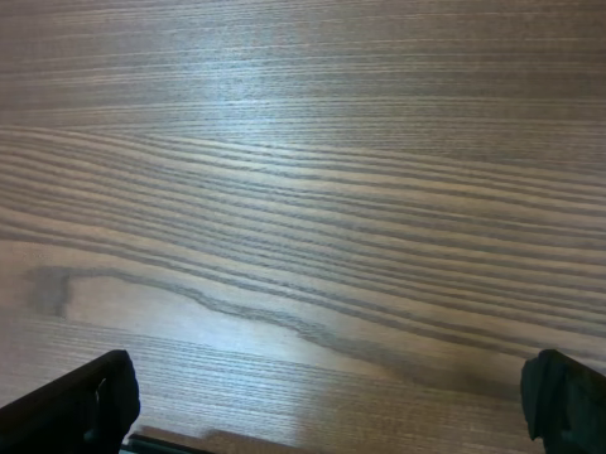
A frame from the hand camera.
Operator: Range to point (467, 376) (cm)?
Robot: 25.4 cm
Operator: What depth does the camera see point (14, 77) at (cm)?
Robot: 34.5 cm
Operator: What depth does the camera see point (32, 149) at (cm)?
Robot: 34.6 cm
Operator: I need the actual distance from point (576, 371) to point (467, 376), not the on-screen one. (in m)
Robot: 0.196 m
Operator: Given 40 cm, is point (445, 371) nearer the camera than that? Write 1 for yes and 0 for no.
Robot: 1
